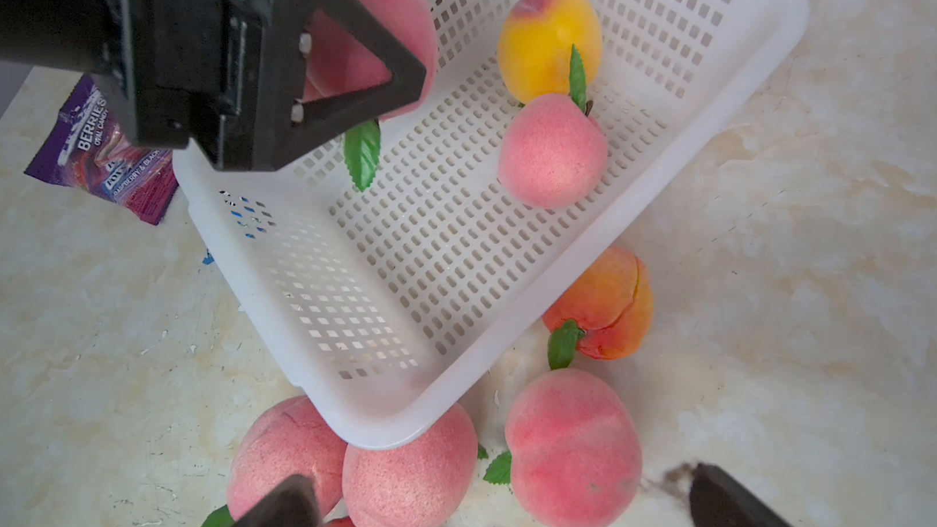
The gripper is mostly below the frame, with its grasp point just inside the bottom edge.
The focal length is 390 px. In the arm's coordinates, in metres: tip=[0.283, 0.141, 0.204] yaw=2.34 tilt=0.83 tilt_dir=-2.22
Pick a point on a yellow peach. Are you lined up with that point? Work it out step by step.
Yellow peach: at (551, 23)
Going straight down, the gripper lands at: (541, 458)
Gap right in the picture ≈ 0.016 m
Gap up in the picture ≈ 0.271 m
Picture right, in the arm's axes = (cos(yaw), sin(yaw)) = (cos(2.34), sin(2.34)) = (-0.696, 0.718)
Picture up, in the arm's axes = (-sin(yaw), cos(yaw)) = (-0.718, -0.696)
Move = gap right × picture right + gap up × picture up = 0.016 × (-0.696, 0.718) + 0.271 × (-0.718, -0.696) = (-0.206, -0.177) m
New position = tip + move = (0.283, 0.141) + (-0.206, -0.177) = (0.077, -0.036) m
Length of the move = √((-0.206)² + (-0.177)²) = 0.272 m
Lined up (within 0.02 m)? 0.272 ≥ 0.02, so no
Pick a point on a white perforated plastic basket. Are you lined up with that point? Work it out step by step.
White perforated plastic basket: at (390, 285)
Going straight down, the gripper lands at: (541, 458)
Gap right in the picture ≈ -0.126 m
Gap up in the picture ≈ 0.116 m
Picture right, in the arm's axes = (cos(yaw), sin(yaw)) = (cos(2.34), sin(2.34)) = (-0.696, 0.718)
Picture up, in the arm's axes = (-sin(yaw), cos(yaw)) = (-0.718, -0.696)
Move = gap right × picture right + gap up × picture up = -0.126 × (-0.696, 0.718) + 0.116 × (-0.718, -0.696) = (0.004, -0.171) m
New position = tip + move = (0.283, 0.141) + (0.004, -0.171) = (0.287, -0.030) m
Length of the move = √(0.004² + (-0.171)²) = 0.171 m
Lined up (within 0.02 m)? 0.171 ≥ 0.02, so no
